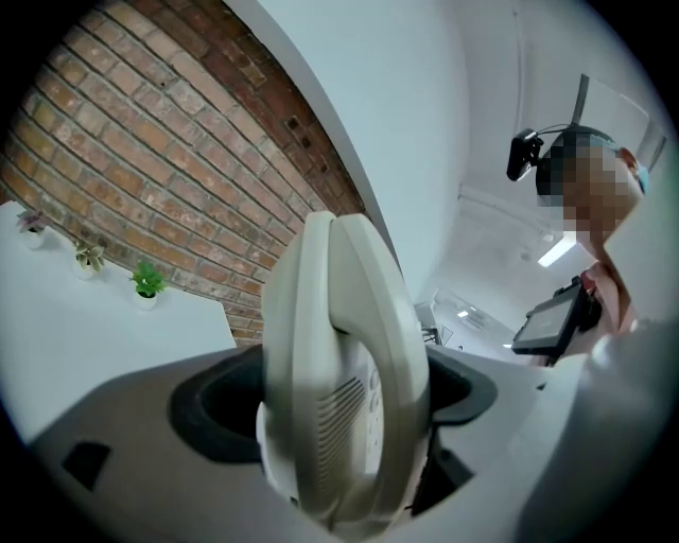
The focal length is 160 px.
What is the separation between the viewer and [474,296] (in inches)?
98.73

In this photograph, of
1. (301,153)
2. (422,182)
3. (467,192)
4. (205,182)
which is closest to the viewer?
(205,182)

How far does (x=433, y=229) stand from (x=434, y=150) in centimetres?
81.7

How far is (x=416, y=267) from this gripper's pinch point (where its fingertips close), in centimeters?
165.7

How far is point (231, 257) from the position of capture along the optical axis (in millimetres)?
458

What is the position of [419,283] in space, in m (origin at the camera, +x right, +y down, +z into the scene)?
(1.121, 0.193, 2.111)

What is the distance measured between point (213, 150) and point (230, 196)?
135mm

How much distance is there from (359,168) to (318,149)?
156 millimetres

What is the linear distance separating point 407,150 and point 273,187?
0.59m

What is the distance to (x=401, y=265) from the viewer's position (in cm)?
118.7

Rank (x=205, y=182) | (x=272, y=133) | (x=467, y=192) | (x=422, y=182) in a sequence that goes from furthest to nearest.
(x=467, y=192), (x=422, y=182), (x=272, y=133), (x=205, y=182)

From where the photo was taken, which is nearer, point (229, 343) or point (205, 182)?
point (205, 182)

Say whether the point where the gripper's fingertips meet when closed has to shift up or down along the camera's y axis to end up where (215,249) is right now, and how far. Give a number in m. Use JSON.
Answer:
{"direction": "up", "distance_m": 0.115}

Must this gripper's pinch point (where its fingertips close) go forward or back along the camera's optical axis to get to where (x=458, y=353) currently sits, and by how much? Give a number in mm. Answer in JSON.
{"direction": "back", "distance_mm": 43}

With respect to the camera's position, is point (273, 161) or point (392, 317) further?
point (273, 161)

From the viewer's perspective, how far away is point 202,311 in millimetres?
384

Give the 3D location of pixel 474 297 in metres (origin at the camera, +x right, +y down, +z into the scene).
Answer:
(2.579, 0.526, 2.511)

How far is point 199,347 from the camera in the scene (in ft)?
0.94

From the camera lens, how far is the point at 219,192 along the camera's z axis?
13.69 inches

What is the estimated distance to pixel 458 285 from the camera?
270.5 centimetres

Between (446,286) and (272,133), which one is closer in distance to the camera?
(272,133)

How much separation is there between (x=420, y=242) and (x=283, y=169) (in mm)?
1205

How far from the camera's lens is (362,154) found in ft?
1.46

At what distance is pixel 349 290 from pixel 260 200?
1.631 ft

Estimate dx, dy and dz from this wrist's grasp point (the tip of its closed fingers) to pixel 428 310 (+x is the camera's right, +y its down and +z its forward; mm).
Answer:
(112, 1, 89)

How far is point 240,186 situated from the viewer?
380mm

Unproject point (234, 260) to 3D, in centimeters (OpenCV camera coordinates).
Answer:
(-34.3, -3.2, 47.0)
